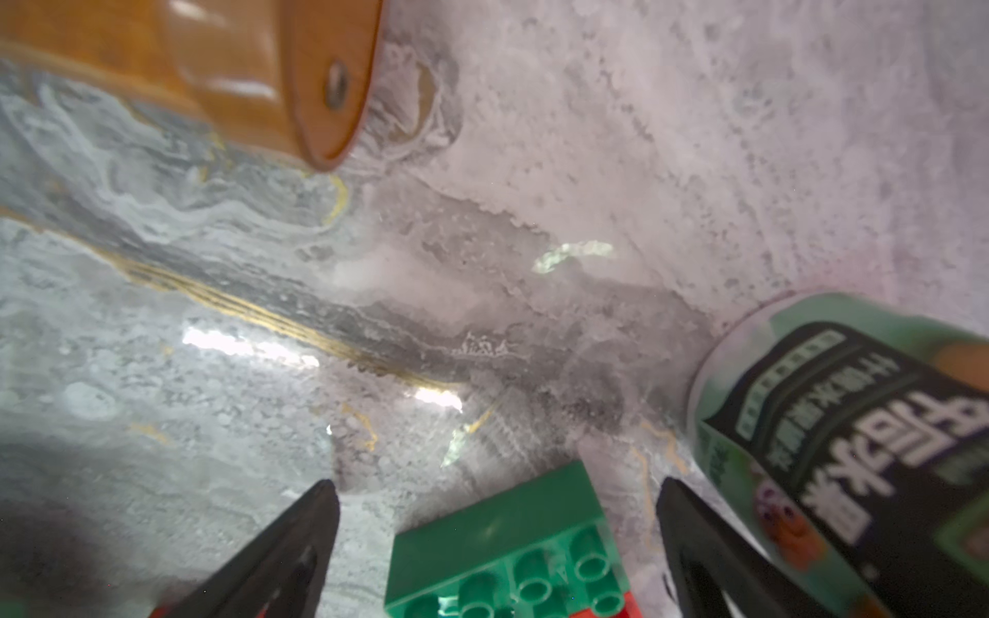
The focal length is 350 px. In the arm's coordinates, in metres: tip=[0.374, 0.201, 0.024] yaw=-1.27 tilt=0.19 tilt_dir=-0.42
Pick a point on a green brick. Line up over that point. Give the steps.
Green brick: pixel (509, 546)
Going straight down, the gripper lands at: (492, 470)
Gap right in the picture ~ 0.002 m
Gap up in the picture ~ -0.011 m
Picture right, in the arm's axes = (cos(yaw), sin(yaw)) = (cos(-1.27), sin(-1.27)) = (0.296, -0.955)
Picture up, in the arm's axes = (-sin(yaw), cos(yaw)) = (0.955, 0.296)
Move = gap right * picture right + gap up * picture up = 0.002 * (0.296, -0.955) + (-0.011) * (0.955, 0.296) = (-0.010, -0.005) m
New position = tip + move = (0.374, 0.201) + (-0.010, -0.005) = (0.364, 0.196) m
Distance to move = sqrt((-0.010)**2 + (-0.005)**2) = 0.011 m
Already lined up (within 0.02 m)? 0.011 < 0.02, so yes
